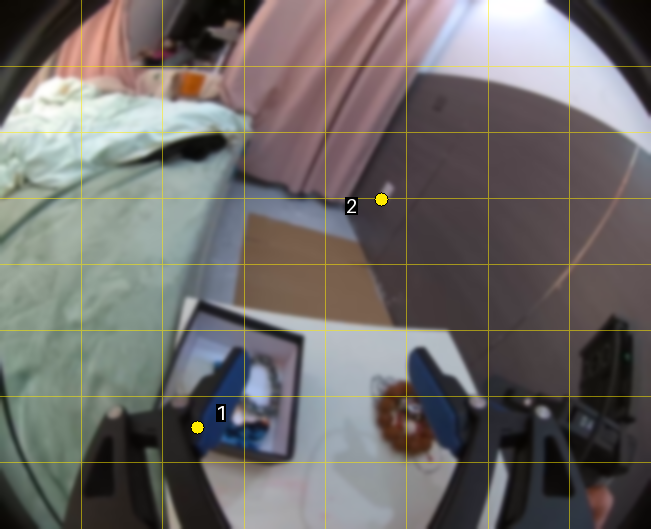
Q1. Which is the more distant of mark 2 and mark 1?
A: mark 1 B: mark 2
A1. B

